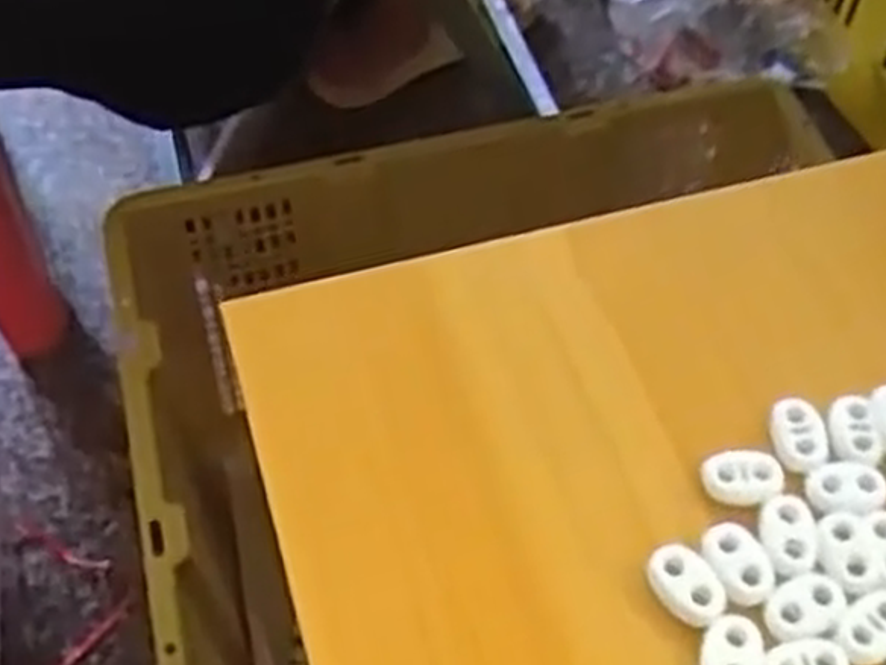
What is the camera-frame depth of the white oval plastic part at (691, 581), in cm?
31.7
